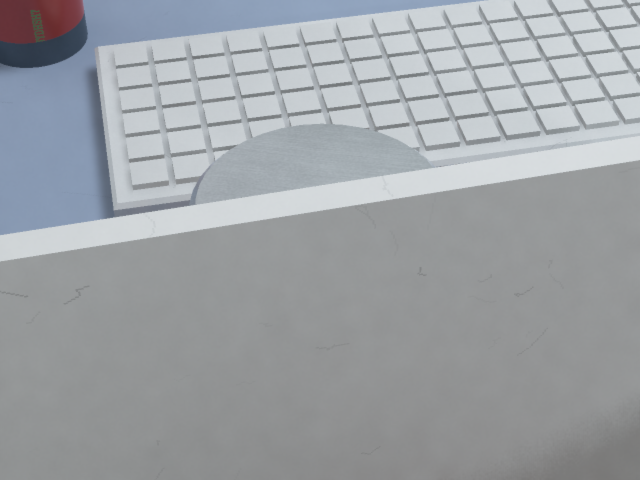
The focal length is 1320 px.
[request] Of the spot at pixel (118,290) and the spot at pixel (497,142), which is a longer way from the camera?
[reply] the spot at pixel (497,142)
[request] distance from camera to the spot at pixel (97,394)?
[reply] 270 millimeters
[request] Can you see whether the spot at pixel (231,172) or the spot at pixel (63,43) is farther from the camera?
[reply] the spot at pixel (63,43)
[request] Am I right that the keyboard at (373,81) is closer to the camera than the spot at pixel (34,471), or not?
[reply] no
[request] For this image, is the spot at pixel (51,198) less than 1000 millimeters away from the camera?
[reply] yes
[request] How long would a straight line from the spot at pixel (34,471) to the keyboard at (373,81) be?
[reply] 389 millimeters
